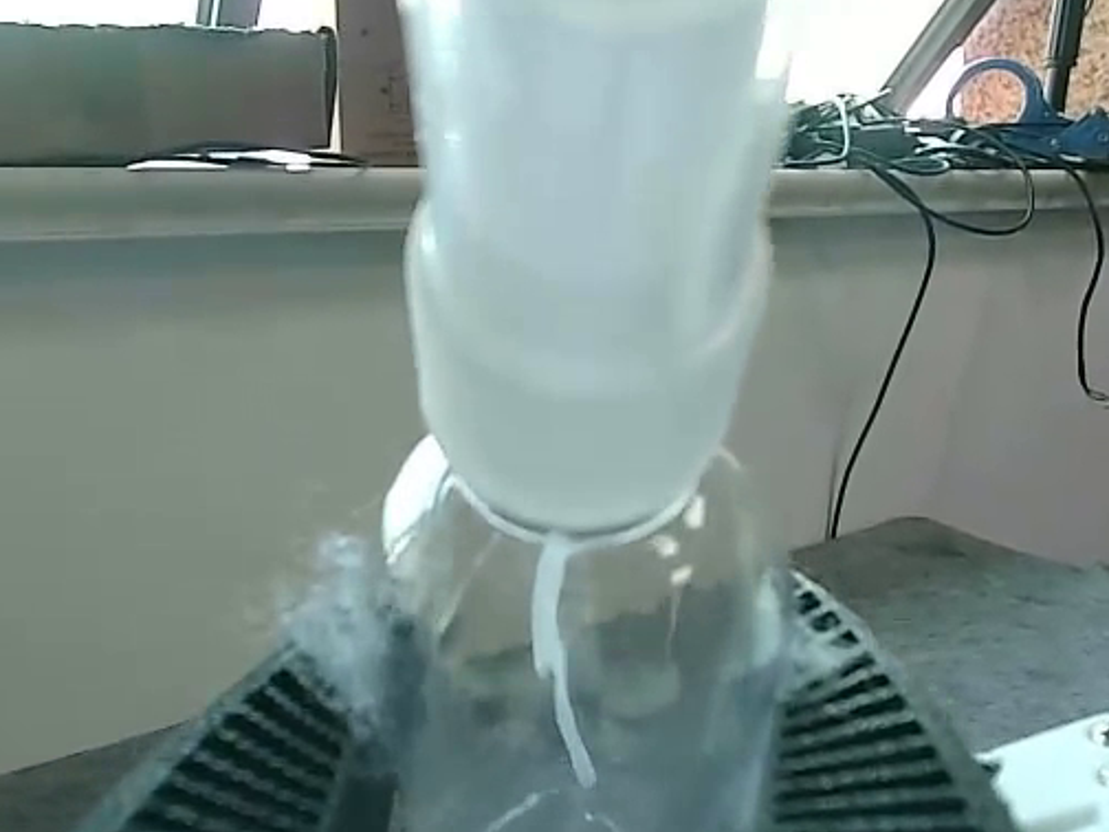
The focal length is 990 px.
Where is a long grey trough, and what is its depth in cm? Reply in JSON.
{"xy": [82, 91], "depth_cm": 42.0}
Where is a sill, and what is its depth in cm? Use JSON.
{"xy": [117, 194], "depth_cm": 44.6}
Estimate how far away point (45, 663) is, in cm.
46.3
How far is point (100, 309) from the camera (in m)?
0.452
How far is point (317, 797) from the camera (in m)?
0.092
